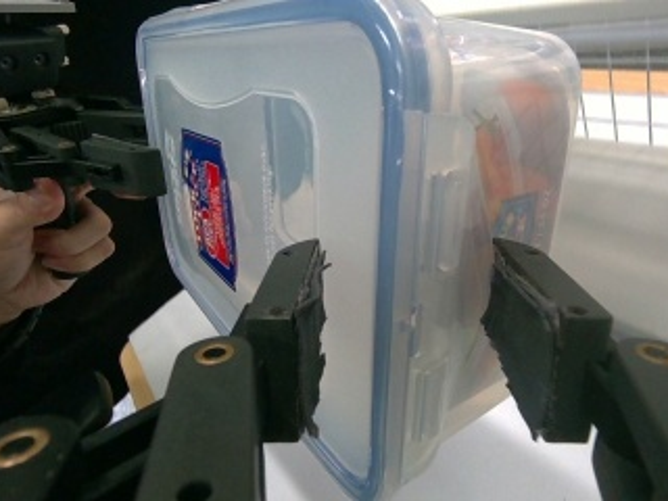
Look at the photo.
Prompt: Do you have the container in sight?
Response: yep

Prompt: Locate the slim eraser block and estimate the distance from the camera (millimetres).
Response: The camera can't see the slim eraser block from here.

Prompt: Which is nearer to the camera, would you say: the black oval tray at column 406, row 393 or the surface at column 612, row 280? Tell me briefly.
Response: There isn't a black oval tray in this view.

